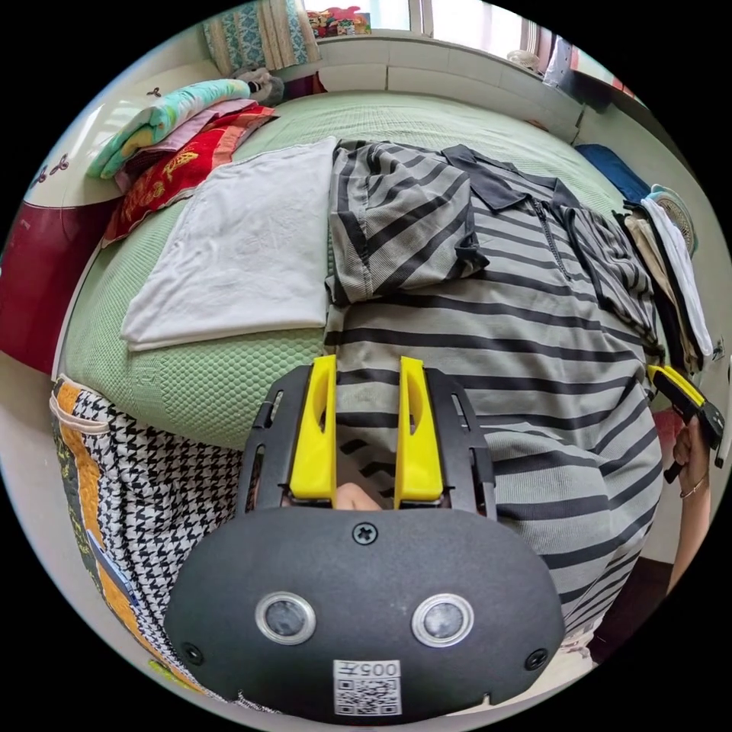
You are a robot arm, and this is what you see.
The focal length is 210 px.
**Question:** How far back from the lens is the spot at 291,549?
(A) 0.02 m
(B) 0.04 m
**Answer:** B

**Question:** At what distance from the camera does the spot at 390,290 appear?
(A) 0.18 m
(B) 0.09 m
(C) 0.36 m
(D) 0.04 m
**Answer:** A

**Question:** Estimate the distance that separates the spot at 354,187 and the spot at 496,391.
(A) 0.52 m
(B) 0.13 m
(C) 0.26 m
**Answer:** C

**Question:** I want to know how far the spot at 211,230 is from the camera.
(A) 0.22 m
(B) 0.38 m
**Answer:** A

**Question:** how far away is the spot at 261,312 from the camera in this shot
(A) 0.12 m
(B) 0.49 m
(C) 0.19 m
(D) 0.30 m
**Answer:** C

